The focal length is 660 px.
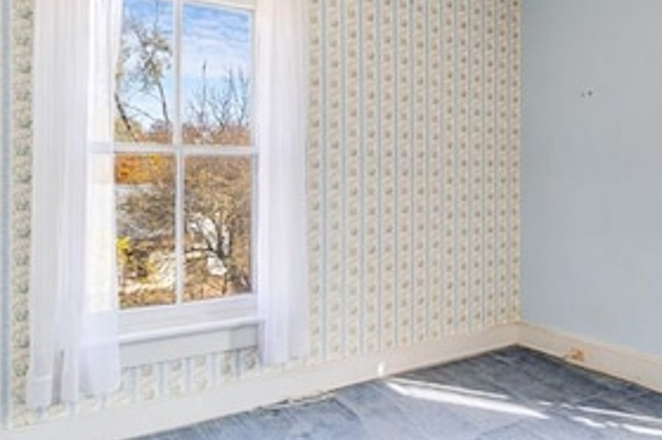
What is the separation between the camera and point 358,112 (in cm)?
390

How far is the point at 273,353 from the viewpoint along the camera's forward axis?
361 centimetres

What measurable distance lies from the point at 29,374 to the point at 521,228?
2959 mm

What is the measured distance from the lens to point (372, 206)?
157 inches

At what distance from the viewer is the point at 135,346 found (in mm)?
3454

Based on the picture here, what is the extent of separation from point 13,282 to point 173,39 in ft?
4.35

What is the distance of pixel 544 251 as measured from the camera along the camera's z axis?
4347 mm

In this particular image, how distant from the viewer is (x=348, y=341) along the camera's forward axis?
3.98 m

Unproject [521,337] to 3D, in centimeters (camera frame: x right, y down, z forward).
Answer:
(136, 83, 455)

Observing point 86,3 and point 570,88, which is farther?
point 570,88

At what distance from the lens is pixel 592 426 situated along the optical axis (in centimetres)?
309

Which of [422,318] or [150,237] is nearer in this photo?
[150,237]

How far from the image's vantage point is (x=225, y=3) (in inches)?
142

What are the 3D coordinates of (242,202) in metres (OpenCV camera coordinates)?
(-0.43, -0.11, 3.75)

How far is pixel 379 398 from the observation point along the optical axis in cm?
372

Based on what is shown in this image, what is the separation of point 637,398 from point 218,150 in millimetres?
2603

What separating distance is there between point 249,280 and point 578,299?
2031 millimetres

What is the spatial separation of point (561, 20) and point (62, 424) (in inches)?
139

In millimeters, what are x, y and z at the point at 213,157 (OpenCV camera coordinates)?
(-568, -341, 3670)

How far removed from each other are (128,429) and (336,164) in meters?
1.64

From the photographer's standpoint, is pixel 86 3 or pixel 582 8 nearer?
pixel 86 3
